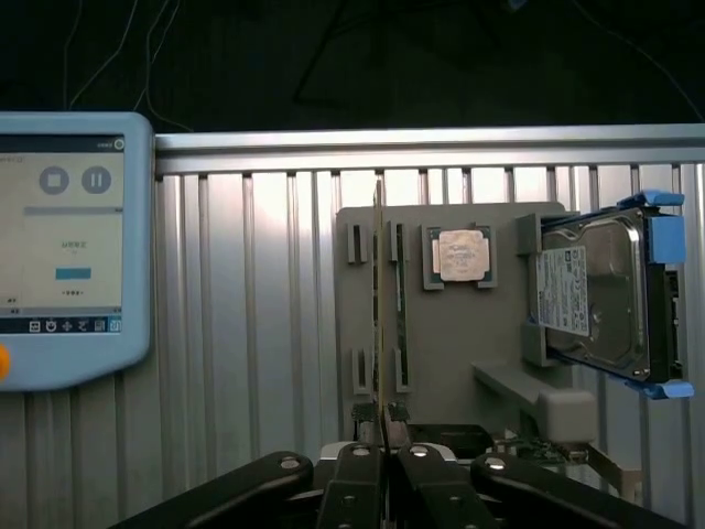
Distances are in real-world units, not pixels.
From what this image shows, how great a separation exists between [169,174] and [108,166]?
0.050 metres

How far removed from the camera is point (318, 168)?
0.395 meters

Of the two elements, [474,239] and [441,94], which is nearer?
[474,239]

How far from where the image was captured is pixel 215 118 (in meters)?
1.218

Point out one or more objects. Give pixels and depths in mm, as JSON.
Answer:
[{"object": "pendant", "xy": [66, 244], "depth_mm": 354}]

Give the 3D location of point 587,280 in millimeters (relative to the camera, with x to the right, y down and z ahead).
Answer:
(159, 7, 291)

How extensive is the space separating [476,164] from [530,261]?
10.1cm

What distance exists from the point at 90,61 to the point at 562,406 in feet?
4.840

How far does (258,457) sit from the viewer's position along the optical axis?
0.385 metres

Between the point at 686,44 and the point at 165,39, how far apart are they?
153.6 cm

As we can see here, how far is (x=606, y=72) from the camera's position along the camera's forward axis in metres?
1.264

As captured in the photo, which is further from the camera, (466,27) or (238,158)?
(466,27)

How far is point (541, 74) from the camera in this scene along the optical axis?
1252 mm

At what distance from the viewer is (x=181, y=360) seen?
386mm

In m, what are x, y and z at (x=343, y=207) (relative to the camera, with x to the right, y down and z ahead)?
(-0.007, -0.056, 0.391)

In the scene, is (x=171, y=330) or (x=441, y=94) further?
(x=441, y=94)

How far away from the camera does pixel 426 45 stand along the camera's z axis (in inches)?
48.81

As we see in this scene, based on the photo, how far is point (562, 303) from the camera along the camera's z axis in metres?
0.325
